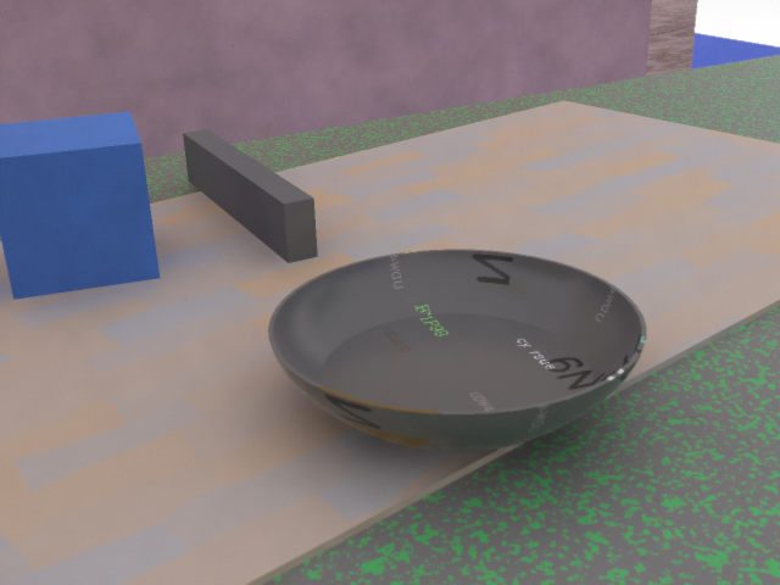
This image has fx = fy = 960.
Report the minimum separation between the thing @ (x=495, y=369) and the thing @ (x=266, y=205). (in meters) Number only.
0.06
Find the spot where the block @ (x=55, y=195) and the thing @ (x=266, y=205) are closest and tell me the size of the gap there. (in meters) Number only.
0.03
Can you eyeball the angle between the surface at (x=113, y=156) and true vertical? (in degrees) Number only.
0
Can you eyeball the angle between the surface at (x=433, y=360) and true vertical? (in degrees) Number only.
90
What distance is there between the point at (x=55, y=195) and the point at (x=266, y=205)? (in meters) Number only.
0.07
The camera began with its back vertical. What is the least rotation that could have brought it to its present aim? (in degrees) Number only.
24
